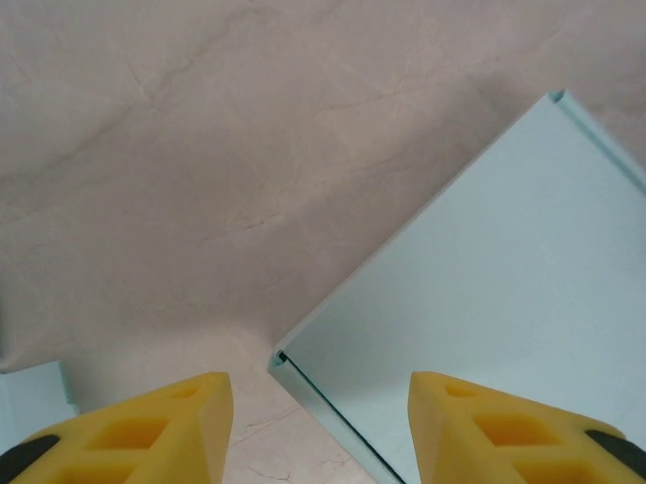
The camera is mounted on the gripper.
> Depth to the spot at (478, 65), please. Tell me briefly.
The spot at (478, 65) sits about 19.8 centimetres away.
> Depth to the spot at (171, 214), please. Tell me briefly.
The spot at (171, 214) sits about 17.3 centimetres away.
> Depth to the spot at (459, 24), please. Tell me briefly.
The spot at (459, 24) sits about 20.0 centimetres away.
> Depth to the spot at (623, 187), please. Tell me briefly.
The spot at (623, 187) sits about 15.1 centimetres away.
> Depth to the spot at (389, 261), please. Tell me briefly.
The spot at (389, 261) sits about 13.8 centimetres away.
